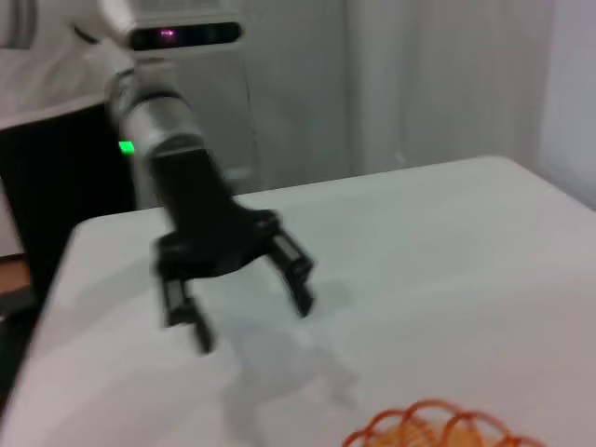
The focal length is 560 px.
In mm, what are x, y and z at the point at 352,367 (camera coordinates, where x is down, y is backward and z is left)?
(115, -455, -39)

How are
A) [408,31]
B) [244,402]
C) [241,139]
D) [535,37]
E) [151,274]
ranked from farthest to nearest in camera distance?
[241,139]
[408,31]
[535,37]
[151,274]
[244,402]

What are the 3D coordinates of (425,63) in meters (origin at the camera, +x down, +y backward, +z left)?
(-0.340, -1.197, -0.255)

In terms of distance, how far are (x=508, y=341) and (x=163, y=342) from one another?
11.62 inches

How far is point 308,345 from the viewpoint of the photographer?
0.481m

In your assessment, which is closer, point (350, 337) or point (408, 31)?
point (350, 337)

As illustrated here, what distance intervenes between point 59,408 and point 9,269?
1.886 m

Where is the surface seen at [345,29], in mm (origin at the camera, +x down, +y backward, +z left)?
(-589, -1704, -122)

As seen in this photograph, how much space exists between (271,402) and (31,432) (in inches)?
6.91

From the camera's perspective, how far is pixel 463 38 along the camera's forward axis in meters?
1.017

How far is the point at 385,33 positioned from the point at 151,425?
3.962 feet

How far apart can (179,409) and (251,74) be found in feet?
4.631

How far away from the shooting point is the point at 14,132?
941 millimetres

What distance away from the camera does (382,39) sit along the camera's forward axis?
56.12 inches

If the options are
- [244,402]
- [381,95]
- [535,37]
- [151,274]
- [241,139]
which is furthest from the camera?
[241,139]

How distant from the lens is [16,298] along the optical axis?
5.654 feet

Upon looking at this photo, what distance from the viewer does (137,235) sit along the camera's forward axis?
67.8cm

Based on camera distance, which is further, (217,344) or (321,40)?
(321,40)

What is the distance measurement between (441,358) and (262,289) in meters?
0.190

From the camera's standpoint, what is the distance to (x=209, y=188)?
1.247ft

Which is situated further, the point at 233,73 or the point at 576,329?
the point at 233,73

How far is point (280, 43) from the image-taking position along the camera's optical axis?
5.507ft

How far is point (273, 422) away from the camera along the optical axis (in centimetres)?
41.0
